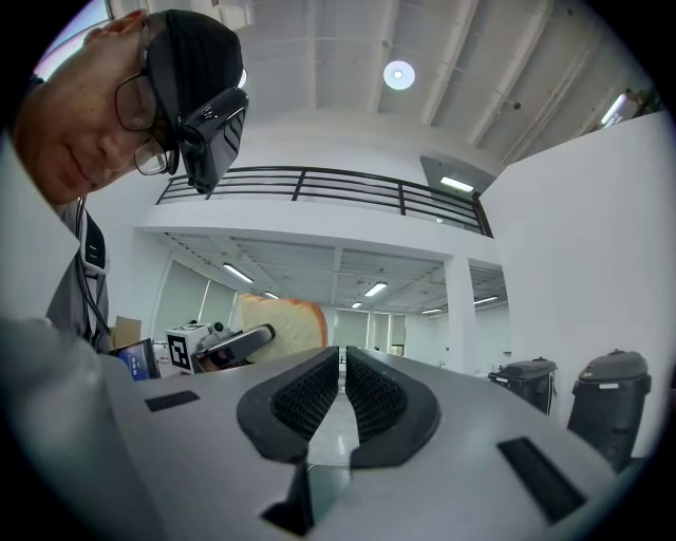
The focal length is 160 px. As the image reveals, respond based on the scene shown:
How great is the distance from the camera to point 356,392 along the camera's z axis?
79 millimetres

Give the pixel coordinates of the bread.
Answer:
(282, 317)

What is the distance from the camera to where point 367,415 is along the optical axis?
0.068 m
